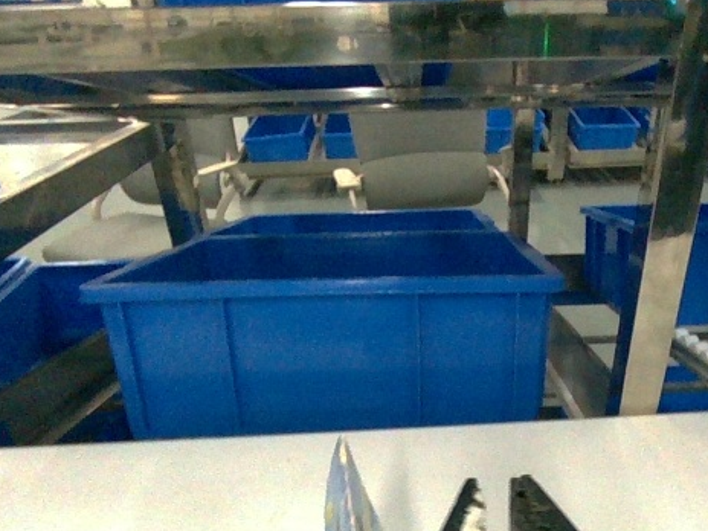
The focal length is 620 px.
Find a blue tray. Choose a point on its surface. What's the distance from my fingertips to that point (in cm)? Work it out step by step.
Where the fingertips would meet: pixel (495, 498), depth ≈ 10.0 cm
Blue tray: pixel (254, 333), depth ≈ 61.0 cm
Forward = object depth - fingertip depth = 61.0 - 10.0 = 51.0 cm
Right of the fingertips ≈ -19.5 cm
Down from the fingertips ≈ -4.9 cm
Distance = √(forward² + right² + down²) = √(51.0² + (-19.5)² + (-4.9)²) = 54.8 cm
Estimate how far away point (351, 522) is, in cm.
29.0
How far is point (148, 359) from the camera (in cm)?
61.5
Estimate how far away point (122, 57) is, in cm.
42.2
